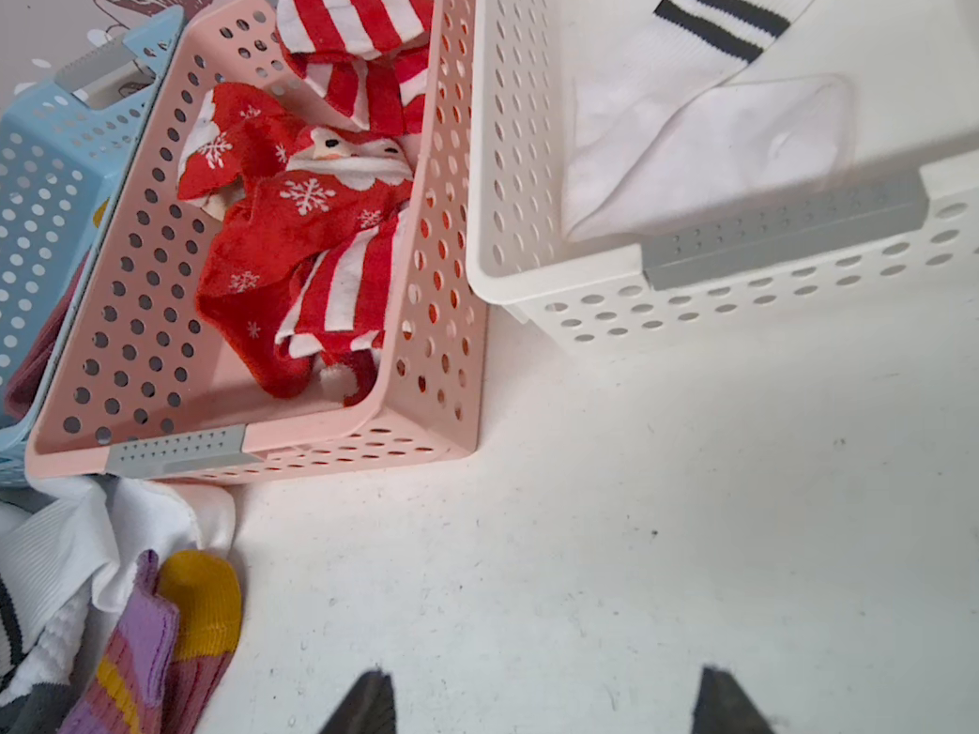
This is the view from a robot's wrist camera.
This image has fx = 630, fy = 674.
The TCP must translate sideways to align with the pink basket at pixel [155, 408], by 218 mm left.
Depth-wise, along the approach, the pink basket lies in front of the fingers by 239 mm.
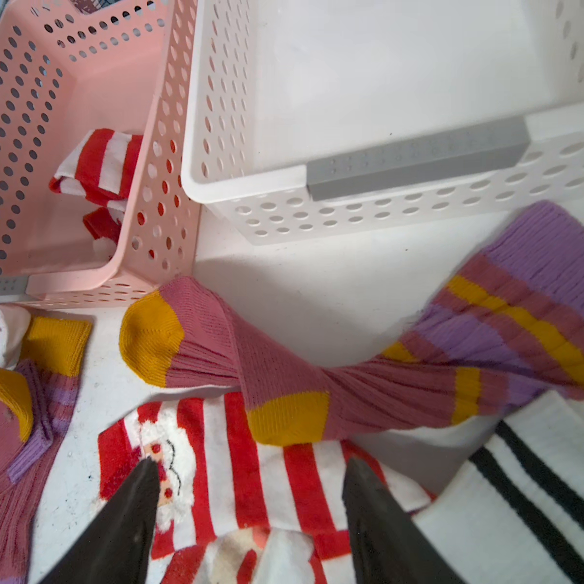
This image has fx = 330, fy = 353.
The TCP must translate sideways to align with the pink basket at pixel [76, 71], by 203 mm left.
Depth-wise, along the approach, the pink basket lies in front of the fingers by 379 mm.
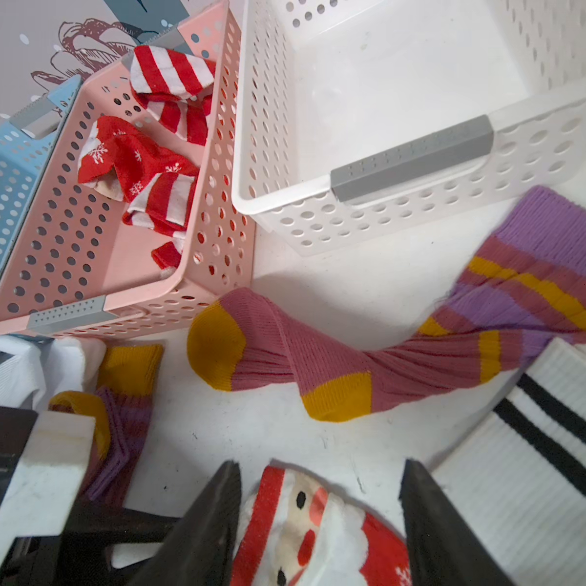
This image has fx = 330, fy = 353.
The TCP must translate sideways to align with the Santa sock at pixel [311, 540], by 4 mm left.
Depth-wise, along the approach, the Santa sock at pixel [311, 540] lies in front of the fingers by 45 mm.
